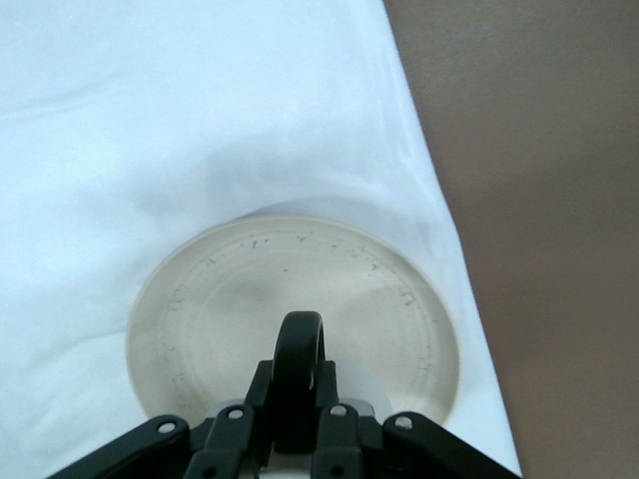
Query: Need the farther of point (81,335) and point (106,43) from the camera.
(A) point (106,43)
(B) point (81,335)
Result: B
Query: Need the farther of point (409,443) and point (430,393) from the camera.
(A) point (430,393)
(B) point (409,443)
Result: A
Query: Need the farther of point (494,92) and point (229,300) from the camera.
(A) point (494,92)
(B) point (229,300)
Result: B
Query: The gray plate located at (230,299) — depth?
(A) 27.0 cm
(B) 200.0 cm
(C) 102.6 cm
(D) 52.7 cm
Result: A
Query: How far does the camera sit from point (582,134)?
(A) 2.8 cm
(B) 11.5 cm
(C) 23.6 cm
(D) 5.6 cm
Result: C
